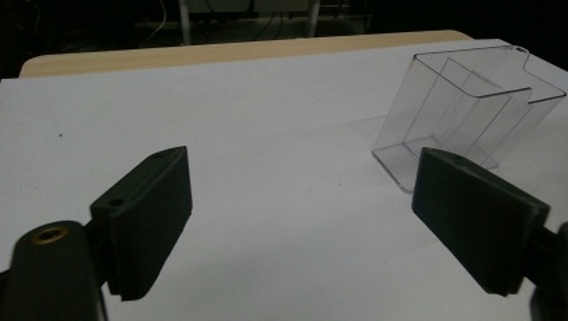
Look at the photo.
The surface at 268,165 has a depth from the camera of 26.1 cm.
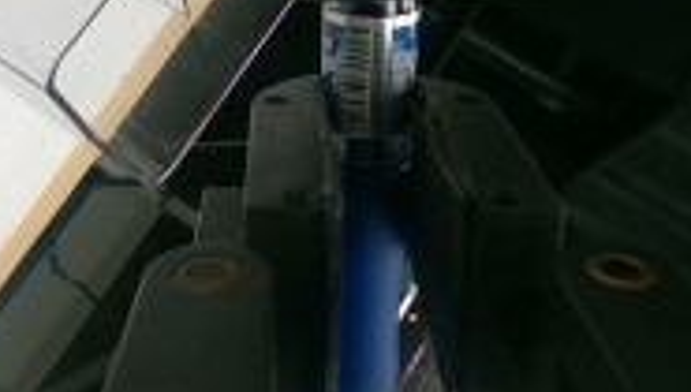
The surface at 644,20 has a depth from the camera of 212.2 cm.
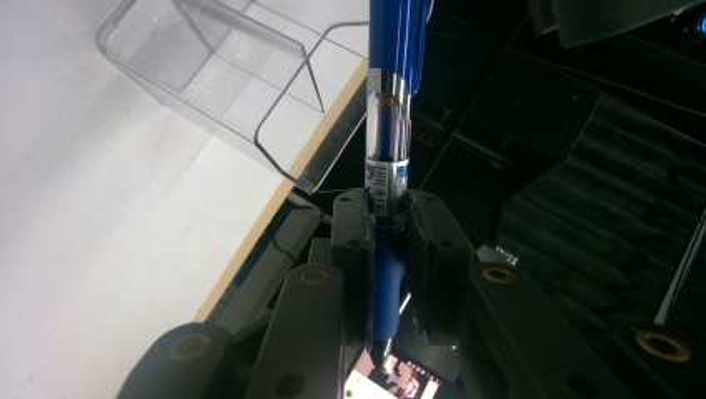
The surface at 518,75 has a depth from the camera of 203.1 cm.
